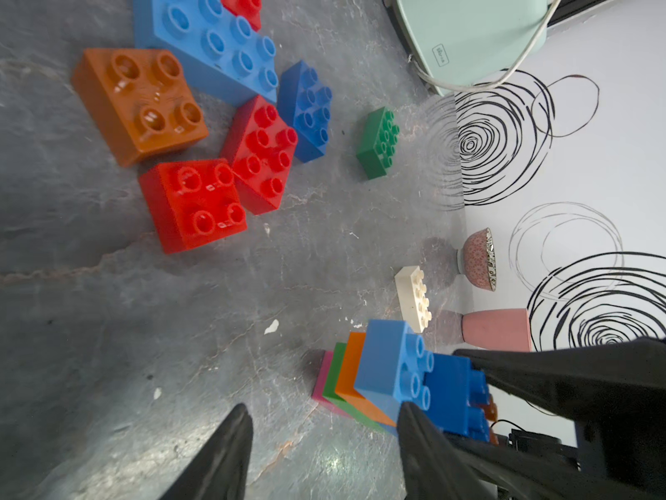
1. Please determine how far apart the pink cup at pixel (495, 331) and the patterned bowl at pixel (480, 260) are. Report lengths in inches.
4.8 inches
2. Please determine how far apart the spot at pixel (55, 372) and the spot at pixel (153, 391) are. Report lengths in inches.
1.3 inches
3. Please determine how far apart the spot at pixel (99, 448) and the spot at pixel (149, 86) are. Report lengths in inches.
4.8 inches
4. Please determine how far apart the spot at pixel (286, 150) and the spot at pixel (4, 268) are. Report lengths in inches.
4.8 inches
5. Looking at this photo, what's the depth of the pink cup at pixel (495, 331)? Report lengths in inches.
20.4 inches
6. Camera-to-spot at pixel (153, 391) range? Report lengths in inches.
4.2 inches
